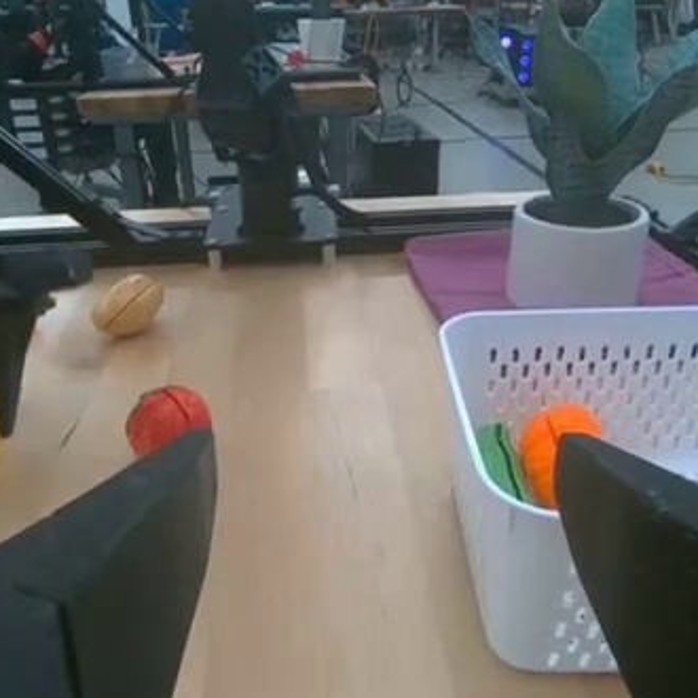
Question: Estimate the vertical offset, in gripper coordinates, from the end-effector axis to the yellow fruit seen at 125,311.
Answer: Down by 3.6 inches

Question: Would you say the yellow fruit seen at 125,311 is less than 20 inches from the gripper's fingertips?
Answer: Yep

